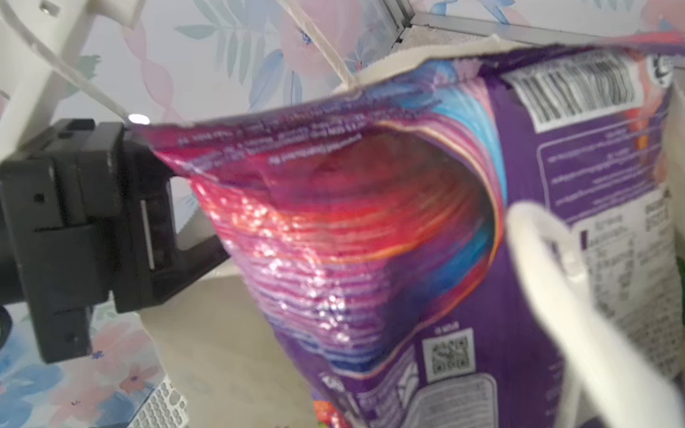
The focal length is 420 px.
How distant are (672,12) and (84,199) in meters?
0.503

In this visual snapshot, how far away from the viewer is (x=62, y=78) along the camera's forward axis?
16.4cm

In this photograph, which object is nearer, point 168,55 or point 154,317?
point 154,317

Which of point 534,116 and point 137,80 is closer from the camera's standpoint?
point 534,116

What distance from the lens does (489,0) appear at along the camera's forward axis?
1.750 feet

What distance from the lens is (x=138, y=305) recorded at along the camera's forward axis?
183mm

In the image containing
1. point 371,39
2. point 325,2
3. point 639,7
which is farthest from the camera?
point 371,39

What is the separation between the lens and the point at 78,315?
0.160m

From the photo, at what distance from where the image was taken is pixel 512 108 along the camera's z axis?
0.094m

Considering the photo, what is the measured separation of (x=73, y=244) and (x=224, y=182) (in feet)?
0.308

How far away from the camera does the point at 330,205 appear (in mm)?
88

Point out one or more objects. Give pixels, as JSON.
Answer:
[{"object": "tall purple pouch", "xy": [384, 244]}, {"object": "white cord handle", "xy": [596, 334]}]

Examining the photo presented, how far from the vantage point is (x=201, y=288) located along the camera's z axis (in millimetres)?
196

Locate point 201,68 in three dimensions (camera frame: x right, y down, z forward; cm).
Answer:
(-16.7, -16.6, 54.6)

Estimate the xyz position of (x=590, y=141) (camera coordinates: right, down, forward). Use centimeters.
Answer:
(6.3, -1.7, 9.7)

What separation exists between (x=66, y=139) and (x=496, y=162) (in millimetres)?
152

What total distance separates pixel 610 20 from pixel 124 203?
1.635 feet

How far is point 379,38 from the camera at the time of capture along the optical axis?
68.6cm
